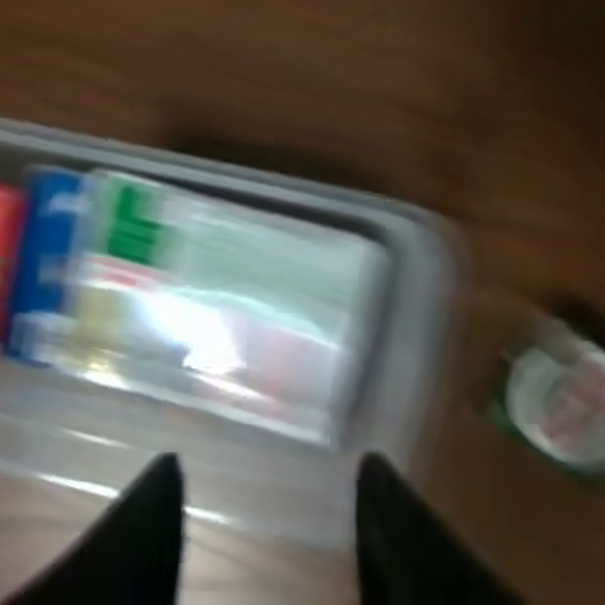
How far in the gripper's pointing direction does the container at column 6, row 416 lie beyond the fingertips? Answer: Still 6.9 in.
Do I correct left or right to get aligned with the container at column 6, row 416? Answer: That's left.
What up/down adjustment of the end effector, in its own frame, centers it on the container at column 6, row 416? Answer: You'd move 4.6 in down.
